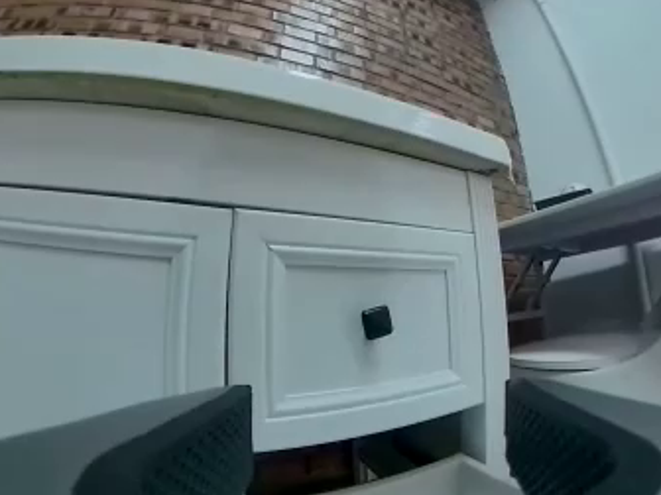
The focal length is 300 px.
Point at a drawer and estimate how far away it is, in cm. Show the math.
Location: (303, 285)
Opposite edges: (356, 220), (356, 435)
Span in pixels = 435 - 220 = 215 px
Real span ~ 21.6 cm
Distance from the camera = focal length * real span / span in pixels = 300 * 21.6 / 215 = 30.1 cm
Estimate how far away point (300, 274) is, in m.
0.28
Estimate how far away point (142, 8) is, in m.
0.67
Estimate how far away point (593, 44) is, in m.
0.94
